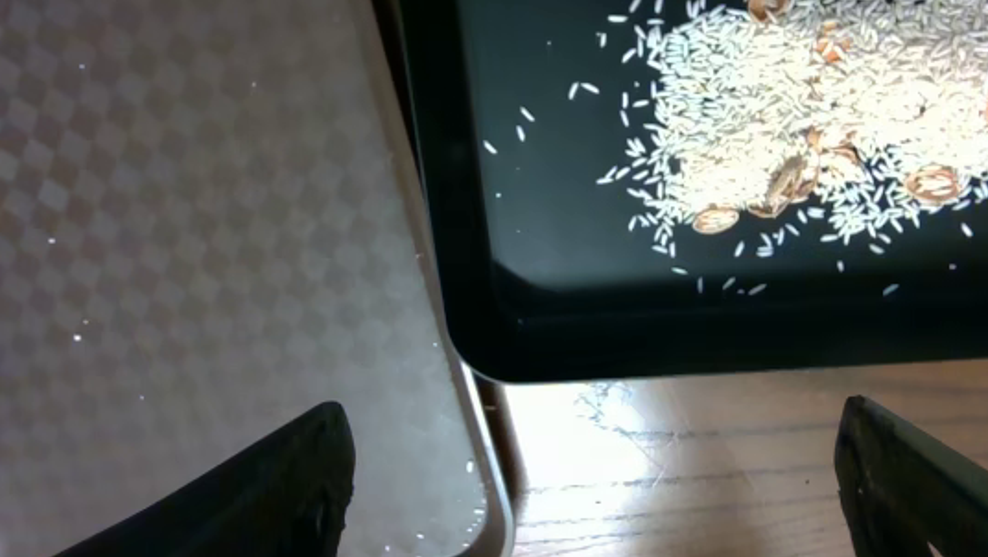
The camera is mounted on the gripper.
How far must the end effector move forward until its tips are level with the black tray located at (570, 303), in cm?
14.7
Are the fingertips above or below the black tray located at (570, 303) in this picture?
Below.
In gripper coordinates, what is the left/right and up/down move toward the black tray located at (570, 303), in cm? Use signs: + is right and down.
(-0.6, 6.1)
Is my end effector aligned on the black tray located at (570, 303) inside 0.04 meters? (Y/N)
N.
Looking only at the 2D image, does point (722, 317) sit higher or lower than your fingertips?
Higher.
